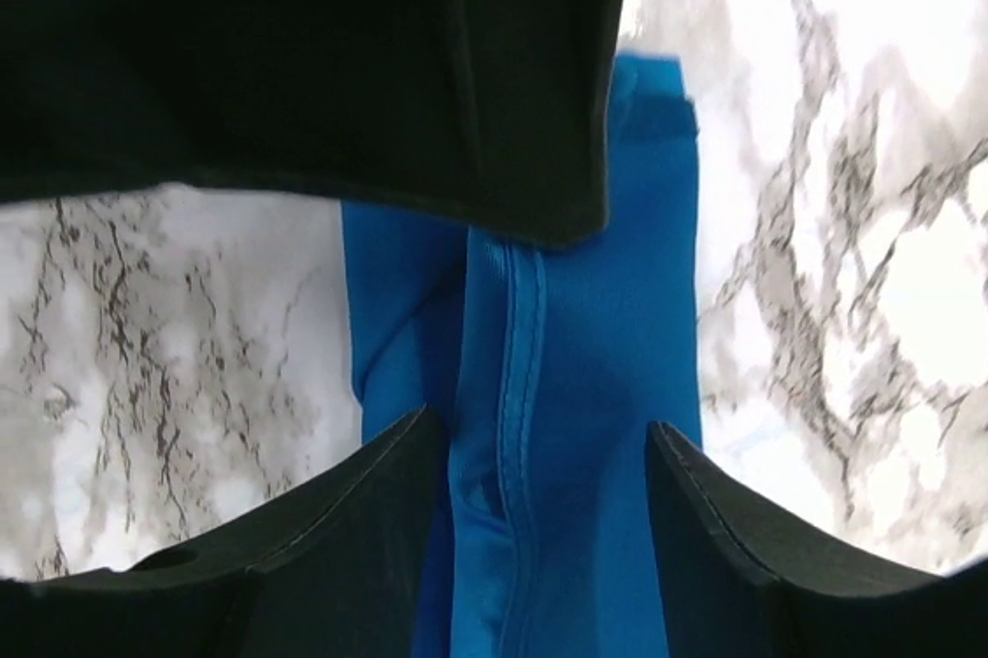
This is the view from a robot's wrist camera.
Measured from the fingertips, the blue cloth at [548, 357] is 0.02 meters away.
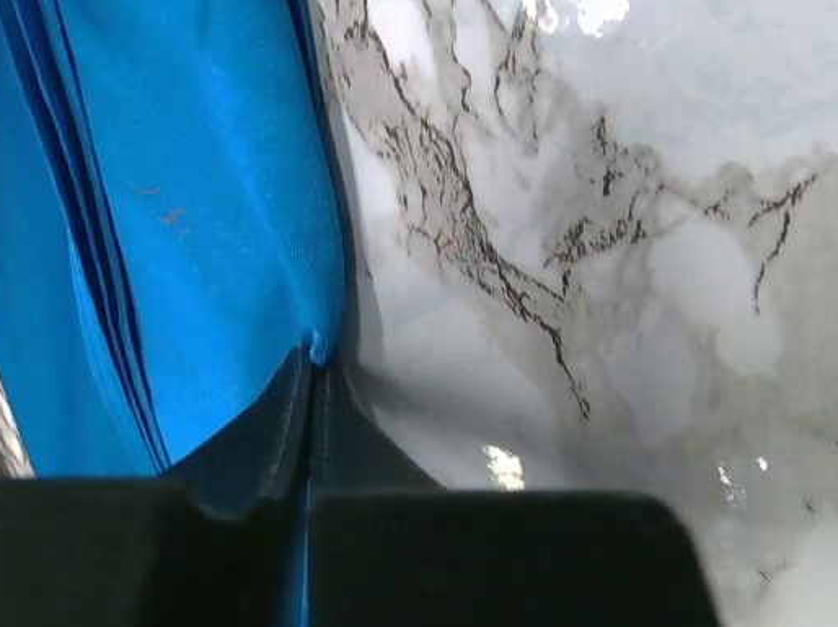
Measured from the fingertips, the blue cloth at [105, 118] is 0.08 meters away.
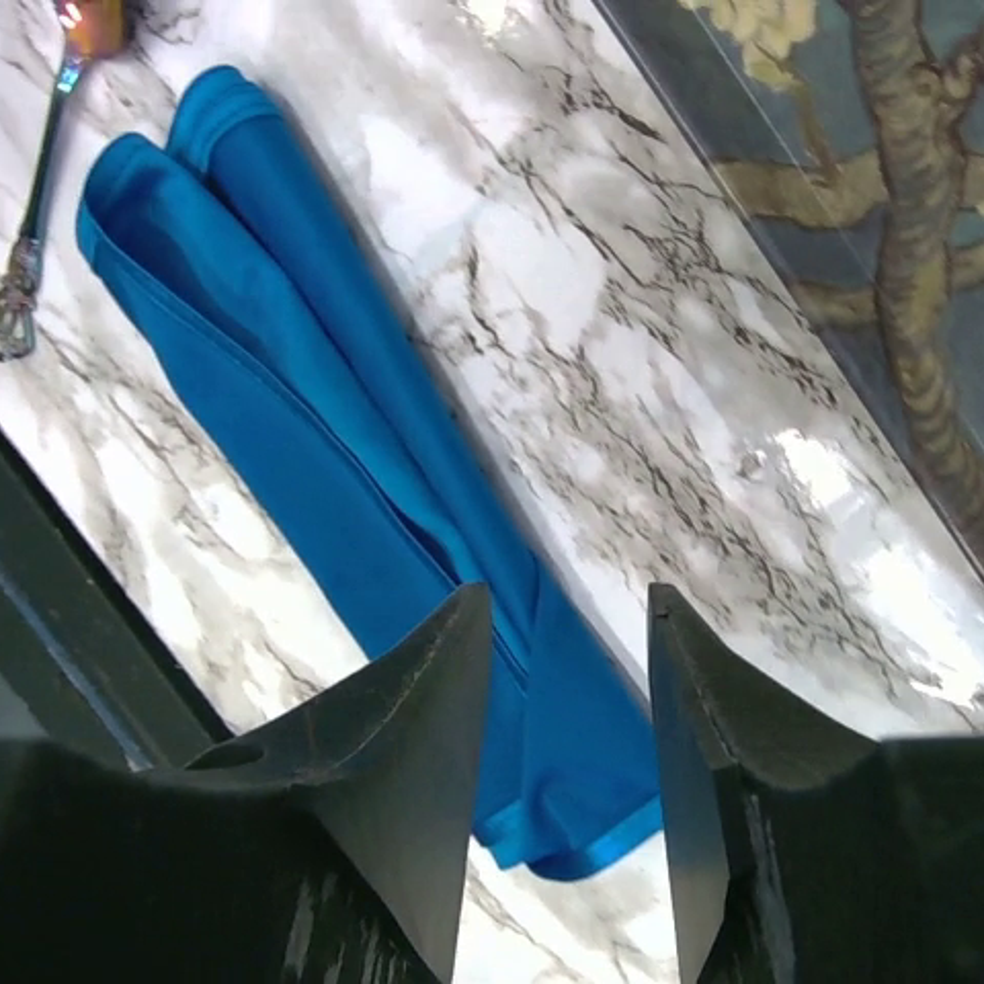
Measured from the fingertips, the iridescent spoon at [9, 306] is 0.29 meters away.
